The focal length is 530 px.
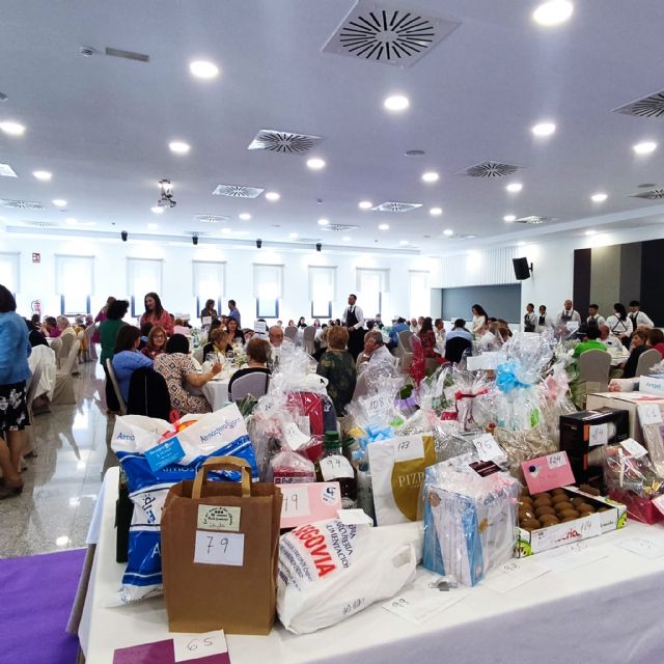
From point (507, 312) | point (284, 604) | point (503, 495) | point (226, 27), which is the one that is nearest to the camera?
point (284, 604)

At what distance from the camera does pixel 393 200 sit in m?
9.19

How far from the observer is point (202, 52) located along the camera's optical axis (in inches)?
147

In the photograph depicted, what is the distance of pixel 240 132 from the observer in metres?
5.55

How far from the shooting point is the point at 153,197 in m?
9.16

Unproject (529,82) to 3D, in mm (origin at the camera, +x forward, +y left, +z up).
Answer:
(4215, -1577, 1991)

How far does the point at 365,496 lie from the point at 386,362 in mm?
2517

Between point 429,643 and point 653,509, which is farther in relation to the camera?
point 653,509

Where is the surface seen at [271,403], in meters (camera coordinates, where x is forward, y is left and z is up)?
(1.64, 0.19, -0.22)

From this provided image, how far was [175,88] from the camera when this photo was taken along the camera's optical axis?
14.4 feet

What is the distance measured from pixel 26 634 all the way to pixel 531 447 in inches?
70.0

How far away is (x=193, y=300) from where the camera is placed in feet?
52.1

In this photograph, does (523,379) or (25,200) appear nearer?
(523,379)

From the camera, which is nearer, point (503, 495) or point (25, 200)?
point (503, 495)

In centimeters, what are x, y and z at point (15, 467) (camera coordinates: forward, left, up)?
(370, 222, -95)

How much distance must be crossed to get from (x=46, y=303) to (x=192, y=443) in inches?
603

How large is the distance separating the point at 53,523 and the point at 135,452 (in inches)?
96.3

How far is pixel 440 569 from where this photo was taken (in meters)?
1.23

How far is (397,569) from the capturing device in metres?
1.14

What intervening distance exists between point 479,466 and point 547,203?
9099 mm

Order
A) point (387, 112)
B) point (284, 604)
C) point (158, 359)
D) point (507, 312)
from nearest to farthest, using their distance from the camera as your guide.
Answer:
1. point (284, 604)
2. point (158, 359)
3. point (387, 112)
4. point (507, 312)

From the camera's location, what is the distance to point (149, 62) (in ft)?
12.8

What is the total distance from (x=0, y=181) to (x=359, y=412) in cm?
851
